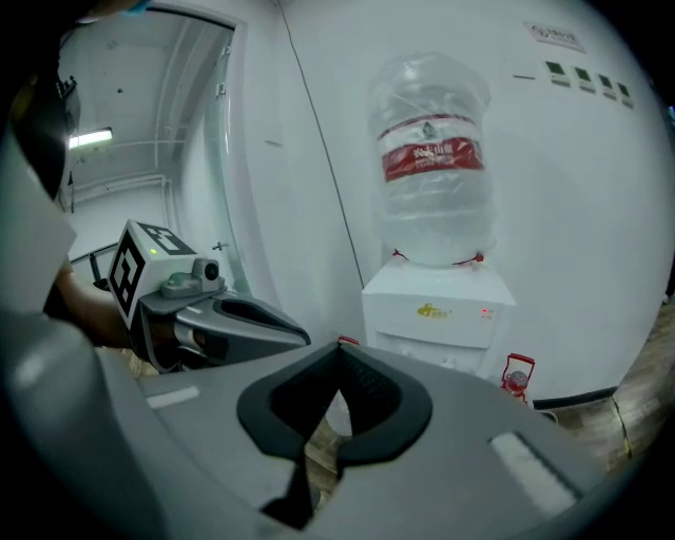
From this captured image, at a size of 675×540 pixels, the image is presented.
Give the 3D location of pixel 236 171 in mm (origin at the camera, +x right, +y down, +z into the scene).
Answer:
(-385, -368, 492)

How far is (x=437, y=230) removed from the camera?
26.3 centimetres

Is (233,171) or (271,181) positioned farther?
(271,181)

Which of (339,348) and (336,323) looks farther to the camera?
(336,323)

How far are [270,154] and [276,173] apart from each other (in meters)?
0.094

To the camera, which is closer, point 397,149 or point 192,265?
point 192,265

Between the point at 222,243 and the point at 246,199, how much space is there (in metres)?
0.750

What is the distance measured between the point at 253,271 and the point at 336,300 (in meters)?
0.396

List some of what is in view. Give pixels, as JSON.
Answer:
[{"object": "large clear bottle", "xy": [431, 159]}]

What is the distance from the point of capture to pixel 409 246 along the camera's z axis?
328mm

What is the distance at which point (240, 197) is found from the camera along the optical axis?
20.47 inches

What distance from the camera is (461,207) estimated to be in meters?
0.220

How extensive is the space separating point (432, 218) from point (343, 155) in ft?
1.462

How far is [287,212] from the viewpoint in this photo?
0.684 metres

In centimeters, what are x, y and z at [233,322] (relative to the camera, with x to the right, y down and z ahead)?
(-7.3, 3.8, 9.7)

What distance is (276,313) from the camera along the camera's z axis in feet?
0.475

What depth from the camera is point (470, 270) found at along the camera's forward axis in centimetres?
28.4

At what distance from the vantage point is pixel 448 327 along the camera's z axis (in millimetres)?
247
